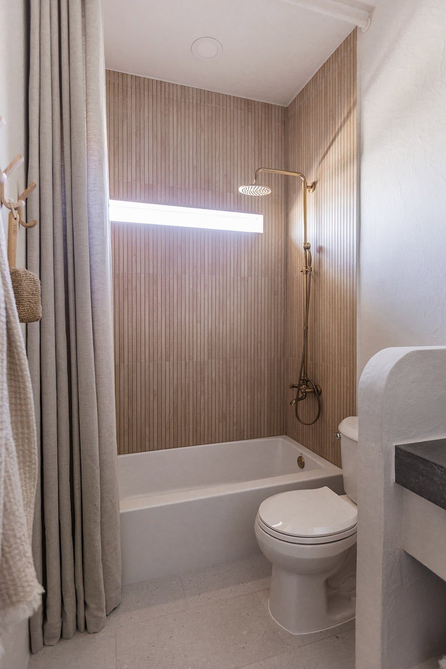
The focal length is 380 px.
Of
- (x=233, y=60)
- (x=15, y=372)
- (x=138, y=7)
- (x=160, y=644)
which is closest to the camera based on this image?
(x=15, y=372)

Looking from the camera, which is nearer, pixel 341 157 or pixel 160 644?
pixel 160 644

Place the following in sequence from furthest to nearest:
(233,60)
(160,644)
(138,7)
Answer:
(233,60) → (138,7) → (160,644)

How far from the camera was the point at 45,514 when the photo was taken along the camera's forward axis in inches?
56.2

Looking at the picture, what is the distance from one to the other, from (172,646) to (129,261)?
77.1 inches

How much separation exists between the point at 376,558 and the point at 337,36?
248 centimetres

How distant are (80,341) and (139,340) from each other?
3.15 ft

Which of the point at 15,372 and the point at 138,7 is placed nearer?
the point at 15,372

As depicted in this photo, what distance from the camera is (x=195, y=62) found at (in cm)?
229

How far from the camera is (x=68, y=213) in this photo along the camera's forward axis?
148cm

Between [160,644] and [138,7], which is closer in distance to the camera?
[160,644]

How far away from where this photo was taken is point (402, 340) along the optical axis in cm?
168

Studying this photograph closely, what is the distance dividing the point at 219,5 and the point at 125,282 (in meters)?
1.53

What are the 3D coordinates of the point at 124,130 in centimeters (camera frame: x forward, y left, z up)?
(237, 62, 128)

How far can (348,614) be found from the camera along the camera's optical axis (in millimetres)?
1591

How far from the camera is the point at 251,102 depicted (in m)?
2.64

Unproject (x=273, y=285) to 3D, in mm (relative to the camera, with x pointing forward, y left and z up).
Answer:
(2744, -364, 355)

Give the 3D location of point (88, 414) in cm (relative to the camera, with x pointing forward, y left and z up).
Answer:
(149, 53, -31)

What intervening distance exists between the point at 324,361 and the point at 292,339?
16.4 inches

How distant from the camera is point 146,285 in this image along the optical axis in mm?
2439

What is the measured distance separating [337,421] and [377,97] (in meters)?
1.69

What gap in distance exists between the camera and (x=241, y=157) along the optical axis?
2625 millimetres

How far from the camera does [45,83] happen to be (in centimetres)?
140
